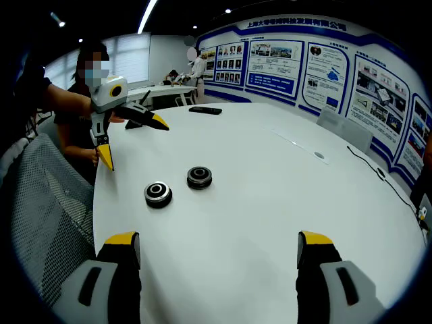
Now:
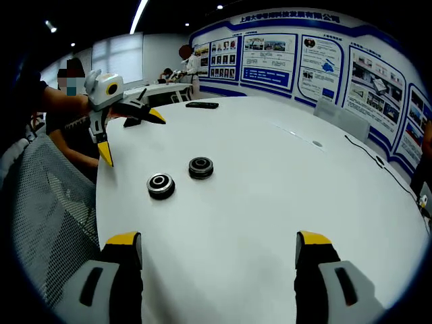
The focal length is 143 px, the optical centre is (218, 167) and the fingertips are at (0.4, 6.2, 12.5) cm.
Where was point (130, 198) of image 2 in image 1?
[128, 205]
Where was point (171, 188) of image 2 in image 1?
[168, 197]
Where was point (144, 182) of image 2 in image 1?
[142, 190]
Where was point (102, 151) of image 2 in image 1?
[103, 154]
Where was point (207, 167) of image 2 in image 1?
[206, 178]
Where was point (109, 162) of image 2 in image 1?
[110, 165]
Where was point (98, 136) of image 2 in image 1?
[99, 138]
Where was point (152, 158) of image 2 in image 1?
[153, 164]
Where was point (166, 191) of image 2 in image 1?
[163, 200]
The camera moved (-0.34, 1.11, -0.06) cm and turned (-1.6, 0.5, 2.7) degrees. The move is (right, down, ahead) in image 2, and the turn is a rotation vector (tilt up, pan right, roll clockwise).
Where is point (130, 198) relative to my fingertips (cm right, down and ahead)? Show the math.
Match in image 1: (128, 205)
Lens distortion: too large to triangulate
Depth ≈ 19.1 cm
Right of the camera ≈ -13.9 cm
Down from the camera ≈ 5.0 cm
Offset = (right, down, depth) − fingertips = (-13.9, 5.0, 19.1) − (0.4, 6.2, 12.5) = (-14.3, -1.2, 6.6) cm
Between the fingers? no
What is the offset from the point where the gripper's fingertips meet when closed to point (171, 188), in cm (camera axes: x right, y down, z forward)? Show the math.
Match in image 1: (168, 197)
Lens distortion: small
Without the rotation = (168, 197) rotated by (1.6, -0.5, -2.7) degrees = (168, 195)
Parallax in y = 195 − 188 = 7 px, too small to triangulate
Depth ≈ 20.2 cm
Right of the camera ≈ -7.0 cm
Down from the camera ≈ 3.2 cm
Offset = (right, down, depth) − fingertips = (-7.0, 3.2, 20.2) − (0.4, 6.2, 12.5) = (-7.4, -3.0, 7.7) cm
Between the fingers? no
